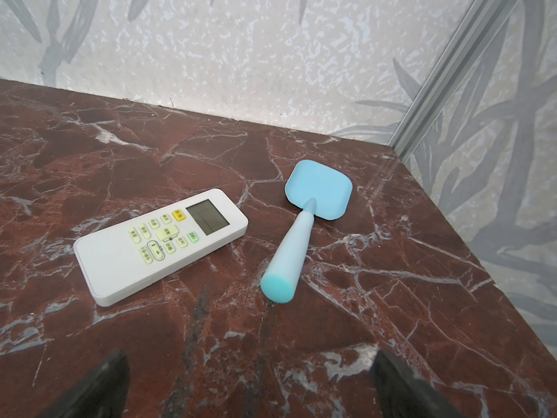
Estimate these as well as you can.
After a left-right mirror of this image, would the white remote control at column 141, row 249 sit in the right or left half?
right

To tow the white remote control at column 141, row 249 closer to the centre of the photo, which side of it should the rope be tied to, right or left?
right

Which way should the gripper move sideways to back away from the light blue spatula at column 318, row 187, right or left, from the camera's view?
left

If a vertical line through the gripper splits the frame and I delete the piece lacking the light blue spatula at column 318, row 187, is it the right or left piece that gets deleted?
left

